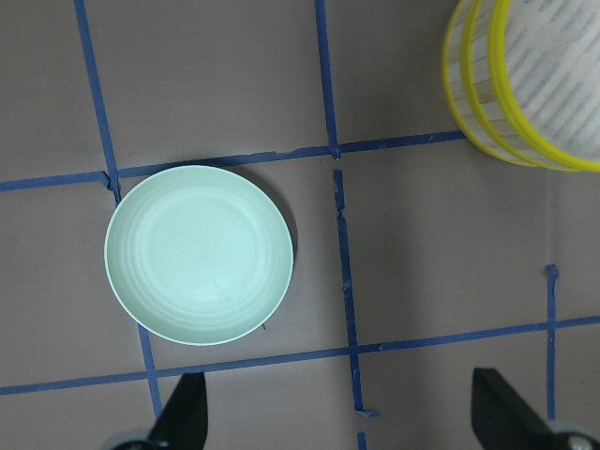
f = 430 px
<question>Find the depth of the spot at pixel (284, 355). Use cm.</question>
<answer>51.5 centimeters.</answer>
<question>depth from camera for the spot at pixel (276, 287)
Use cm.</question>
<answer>47.9 centimeters.</answer>
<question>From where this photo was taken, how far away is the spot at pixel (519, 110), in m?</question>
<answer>0.354 meters.</answer>
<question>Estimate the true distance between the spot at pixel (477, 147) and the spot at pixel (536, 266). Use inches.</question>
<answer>6.3 inches.</answer>
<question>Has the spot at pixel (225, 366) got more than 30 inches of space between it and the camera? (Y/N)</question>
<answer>N.</answer>
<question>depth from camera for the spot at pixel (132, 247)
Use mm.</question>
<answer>472 millimeters.</answer>
